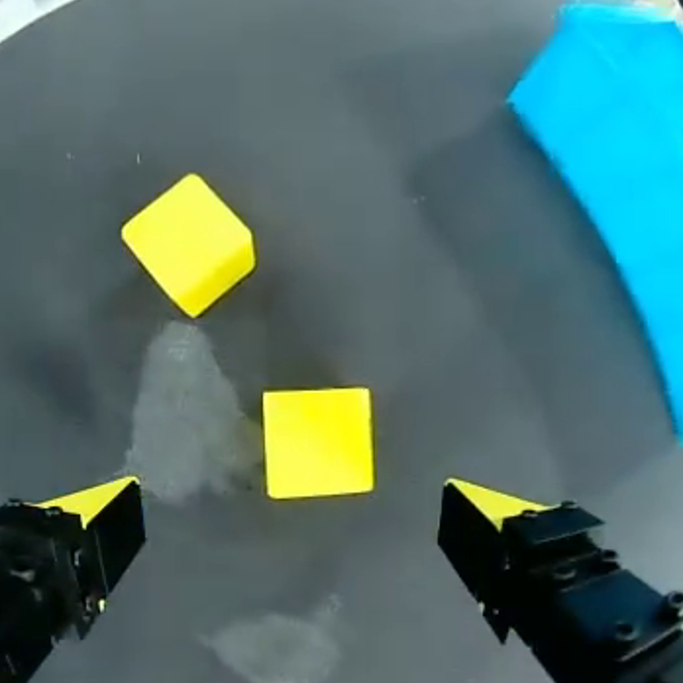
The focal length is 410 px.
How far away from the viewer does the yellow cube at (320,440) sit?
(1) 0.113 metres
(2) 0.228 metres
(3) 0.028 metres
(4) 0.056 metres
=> (1) 0.113 metres
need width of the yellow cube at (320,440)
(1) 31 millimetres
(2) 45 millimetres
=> (1) 31 millimetres
